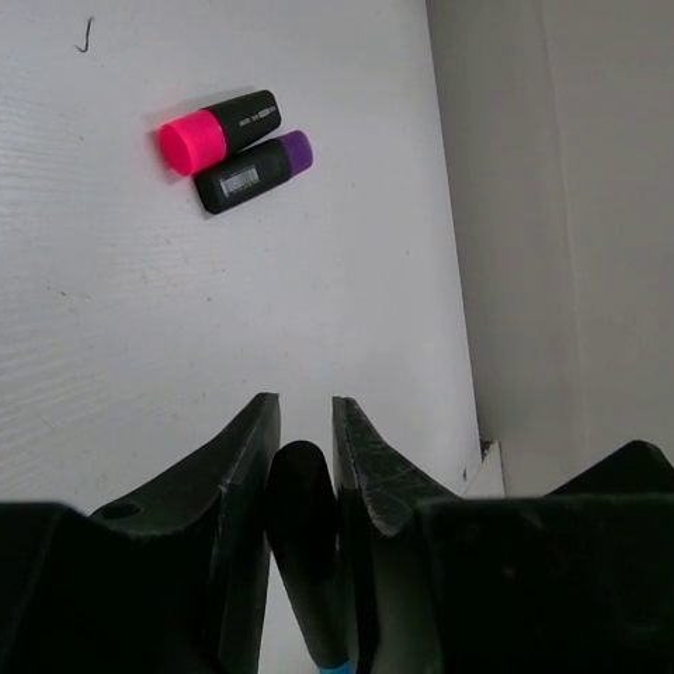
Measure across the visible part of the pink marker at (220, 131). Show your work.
Real size ≈ 2.6 cm
Edges: (209, 107), (231, 155)
Apparent size = √((231 - 209)² + (155 - 107)²) = 53 px
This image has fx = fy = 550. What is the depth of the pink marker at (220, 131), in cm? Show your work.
Distance from the camera = focal length · real size / apparent size = 550 · 2.6 / 53 = 27.0 cm
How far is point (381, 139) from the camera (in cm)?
51.3
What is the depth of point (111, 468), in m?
0.233
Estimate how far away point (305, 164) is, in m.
0.356
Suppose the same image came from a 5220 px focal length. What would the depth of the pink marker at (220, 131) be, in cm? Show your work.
Distance from the camera = focal length · real size / apparent size = 5220 · 2.6 / 53 = 256.1 cm
